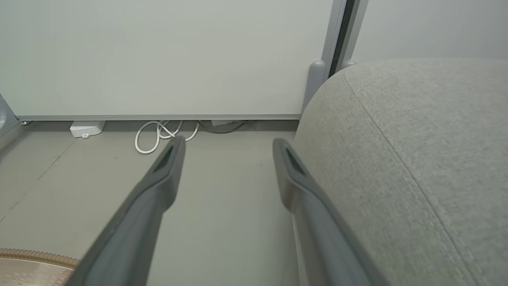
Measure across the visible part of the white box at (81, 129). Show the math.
True size ≈ 10.0 cm
Endpoints: (70, 130), (102, 129)
Apparent size = √((102 − 70)² + (130 − 129)²) = 32 px
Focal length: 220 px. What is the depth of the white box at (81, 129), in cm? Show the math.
Depth = focal length × true size ÷ apparent size = 220 × 10.0 ÷ 32 = 68.8 cm
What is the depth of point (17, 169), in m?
0.634
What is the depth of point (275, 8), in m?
0.493
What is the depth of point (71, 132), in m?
0.734
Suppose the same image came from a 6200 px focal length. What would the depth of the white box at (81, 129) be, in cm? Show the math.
Depth = focal length × true size ÷ apparent size = 6200 × 10.0 ÷ 32 = 1937.5 cm
